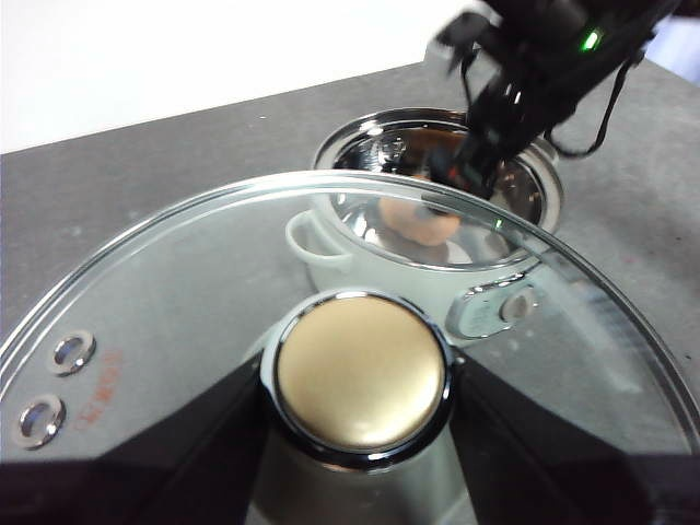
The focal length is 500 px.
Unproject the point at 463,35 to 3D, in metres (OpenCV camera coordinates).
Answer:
(0.074, -0.161, 0.352)

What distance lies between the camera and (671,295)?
563mm

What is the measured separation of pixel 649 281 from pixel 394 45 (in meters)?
0.574

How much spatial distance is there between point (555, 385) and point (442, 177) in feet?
0.746

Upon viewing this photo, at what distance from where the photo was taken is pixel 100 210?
0.617 m

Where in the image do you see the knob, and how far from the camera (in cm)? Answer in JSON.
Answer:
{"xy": [361, 375], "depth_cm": 10.3}

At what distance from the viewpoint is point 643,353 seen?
0.169 metres

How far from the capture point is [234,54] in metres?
0.744

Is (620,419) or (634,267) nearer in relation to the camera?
(620,419)

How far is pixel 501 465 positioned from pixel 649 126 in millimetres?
879

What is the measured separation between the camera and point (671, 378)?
16.1 cm

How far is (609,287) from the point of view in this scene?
180mm

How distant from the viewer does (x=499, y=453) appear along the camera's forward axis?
0.298ft

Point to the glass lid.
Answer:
[165,294]

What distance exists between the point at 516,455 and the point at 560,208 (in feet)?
1.368

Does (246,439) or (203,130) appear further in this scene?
(203,130)

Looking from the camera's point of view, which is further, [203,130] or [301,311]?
[203,130]

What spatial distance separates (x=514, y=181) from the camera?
525mm

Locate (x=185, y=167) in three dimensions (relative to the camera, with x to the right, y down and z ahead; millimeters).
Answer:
(-236, -131, 681)
